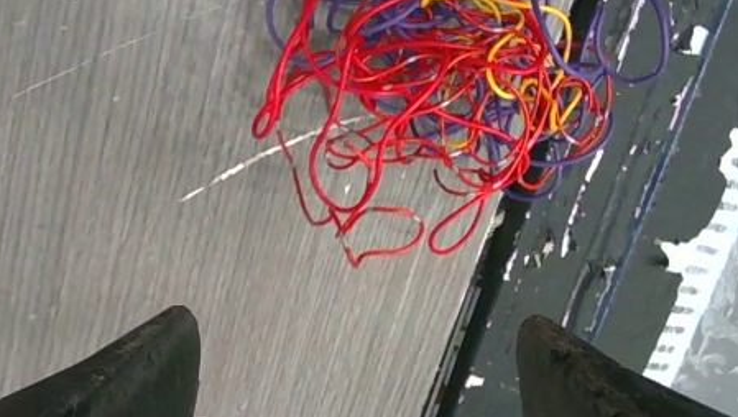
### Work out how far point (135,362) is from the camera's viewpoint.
11.0cm

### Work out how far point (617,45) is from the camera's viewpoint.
29.4cm

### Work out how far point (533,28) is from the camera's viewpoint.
22.5cm

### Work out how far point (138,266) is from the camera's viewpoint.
25.1cm

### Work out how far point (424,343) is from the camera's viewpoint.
30.8cm

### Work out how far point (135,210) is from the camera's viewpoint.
24.4cm

